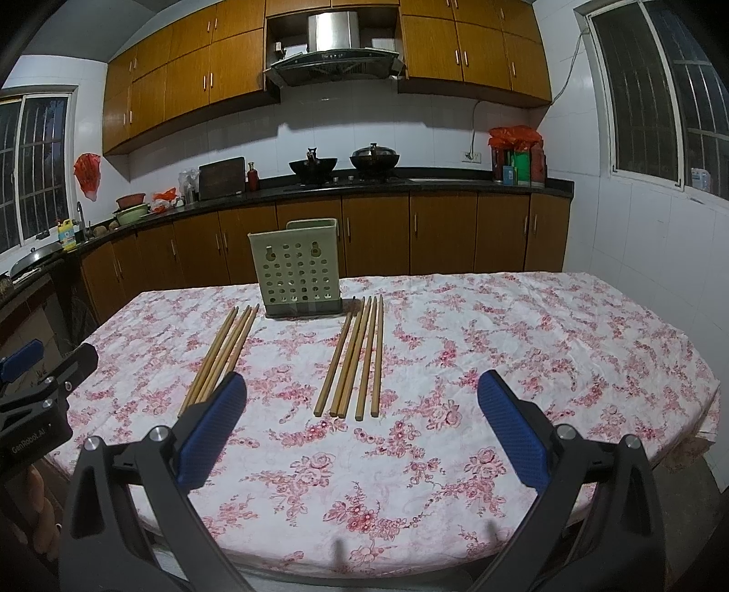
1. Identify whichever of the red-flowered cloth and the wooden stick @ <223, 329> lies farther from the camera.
The wooden stick
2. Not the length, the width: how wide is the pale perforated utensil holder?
0.130m
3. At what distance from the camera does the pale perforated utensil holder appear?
0.412m
